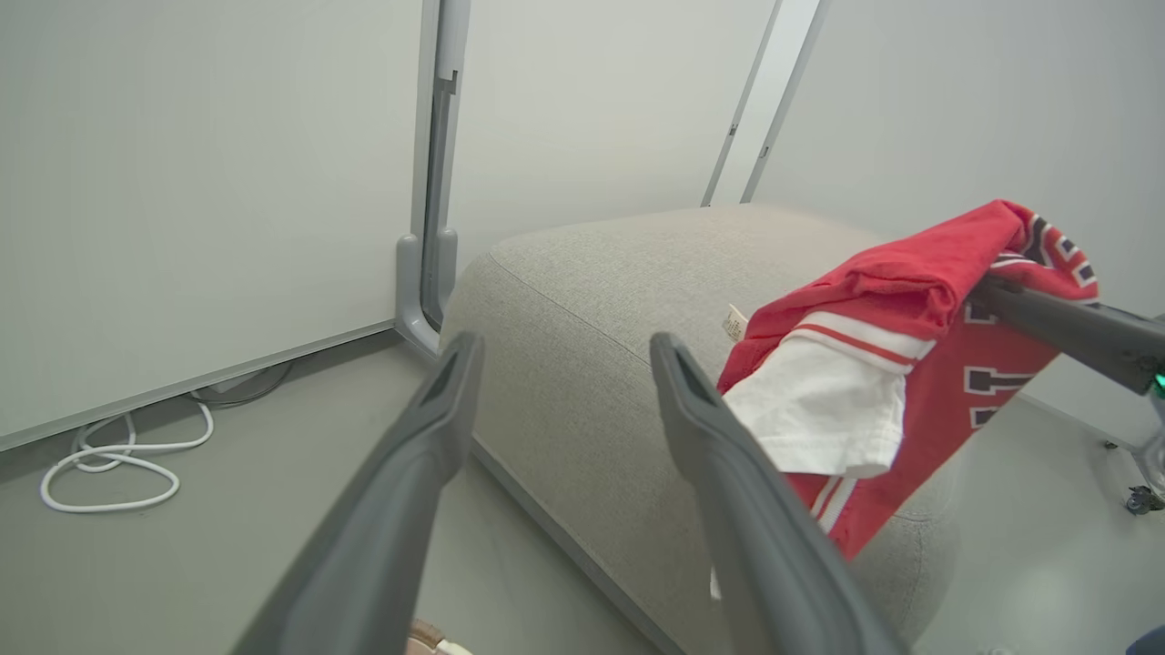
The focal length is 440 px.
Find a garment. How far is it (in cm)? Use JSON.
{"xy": [909, 282], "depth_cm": 17.4}
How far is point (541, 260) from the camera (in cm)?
50.6
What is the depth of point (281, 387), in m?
0.70
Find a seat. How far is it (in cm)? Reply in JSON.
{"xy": [618, 292], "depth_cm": 45.7}
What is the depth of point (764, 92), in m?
1.28
